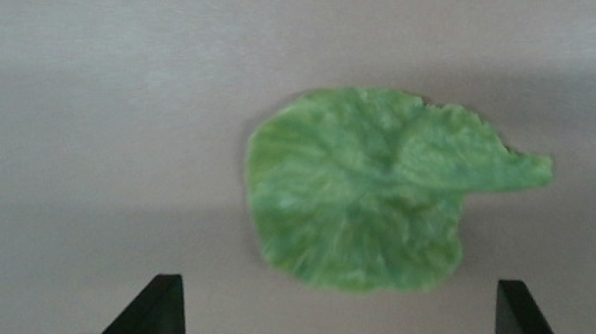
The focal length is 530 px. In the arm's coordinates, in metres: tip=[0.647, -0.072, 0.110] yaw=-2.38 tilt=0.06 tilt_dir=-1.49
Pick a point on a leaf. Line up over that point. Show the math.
Leaf: pixel (362, 174)
Spot straight below the gripper: (346, 219)
Gap right in the picture ≈ 0.009 m
Gap up in the picture ≈ 0.024 m
Picture right, in the arm's axes = (cos(yaw), sin(yaw)) = (cos(-2.38), sin(-2.38)) = (-0.724, -0.690)
Picture up, in the arm's axes = (-sin(yaw), cos(yaw)) = (0.690, -0.724)
Move = gap right * picture right + gap up * picture up = 0.009 * (-0.724, -0.690) + 0.024 * (0.690, -0.724) = (0.010, -0.024) m
Target = tip + move = (0.647, -0.072) + (0.010, -0.024) = (0.657, -0.096) m
Length of the move = sqrt(0.010^2 + (-0.024)^2) = 0.026 m
Lined up already (within 0.02 m)? 0.026 >= 0.02, so no
